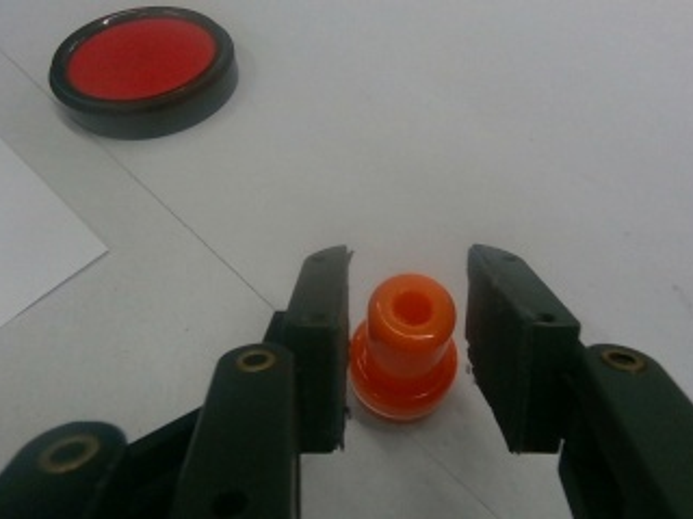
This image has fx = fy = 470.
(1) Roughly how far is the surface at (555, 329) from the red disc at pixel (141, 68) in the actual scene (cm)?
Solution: 17.7 centimetres
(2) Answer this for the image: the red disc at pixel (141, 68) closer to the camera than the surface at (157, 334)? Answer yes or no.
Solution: No
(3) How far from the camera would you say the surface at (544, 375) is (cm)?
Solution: 6.9 centimetres
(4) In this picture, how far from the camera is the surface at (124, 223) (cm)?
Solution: 15.5 centimetres
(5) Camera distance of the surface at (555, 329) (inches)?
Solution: 2.7 inches
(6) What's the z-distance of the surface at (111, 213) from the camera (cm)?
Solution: 15.7 centimetres
